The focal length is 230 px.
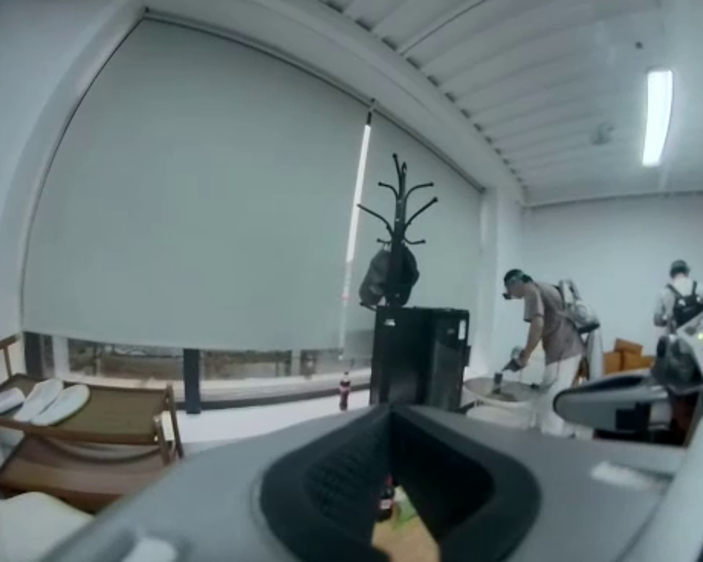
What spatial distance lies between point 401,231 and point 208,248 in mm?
872

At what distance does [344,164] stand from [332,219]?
37.8cm

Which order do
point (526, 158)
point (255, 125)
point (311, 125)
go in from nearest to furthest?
point (255, 125) → point (311, 125) → point (526, 158)

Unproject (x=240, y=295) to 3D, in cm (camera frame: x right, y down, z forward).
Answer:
(-53.2, 6.6, 106.6)

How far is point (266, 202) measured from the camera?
3.702 ft

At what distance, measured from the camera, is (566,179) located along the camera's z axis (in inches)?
78.62

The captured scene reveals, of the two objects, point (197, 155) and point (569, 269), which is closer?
point (197, 155)

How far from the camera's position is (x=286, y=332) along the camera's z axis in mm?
1191

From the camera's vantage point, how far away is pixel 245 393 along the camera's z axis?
3.843 ft

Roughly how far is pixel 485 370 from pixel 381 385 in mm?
1804

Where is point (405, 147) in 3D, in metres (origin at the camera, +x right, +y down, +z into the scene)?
(0.409, -1.072, 1.661)

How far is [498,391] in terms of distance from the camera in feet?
4.592

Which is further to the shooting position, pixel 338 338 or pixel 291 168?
pixel 338 338

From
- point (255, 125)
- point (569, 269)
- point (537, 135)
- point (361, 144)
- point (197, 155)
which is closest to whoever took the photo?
point (197, 155)

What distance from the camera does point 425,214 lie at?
1767mm

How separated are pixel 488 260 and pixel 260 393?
94.72 inches

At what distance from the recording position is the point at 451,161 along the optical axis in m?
1.997

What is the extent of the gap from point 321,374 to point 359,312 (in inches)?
19.04

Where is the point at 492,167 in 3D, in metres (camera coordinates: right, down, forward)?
(1.428, -1.204, 1.985)

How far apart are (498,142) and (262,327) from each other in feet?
8.770

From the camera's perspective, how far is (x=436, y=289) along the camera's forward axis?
72.50 inches

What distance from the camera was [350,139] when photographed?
139.4 cm

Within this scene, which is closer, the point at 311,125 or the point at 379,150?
the point at 311,125
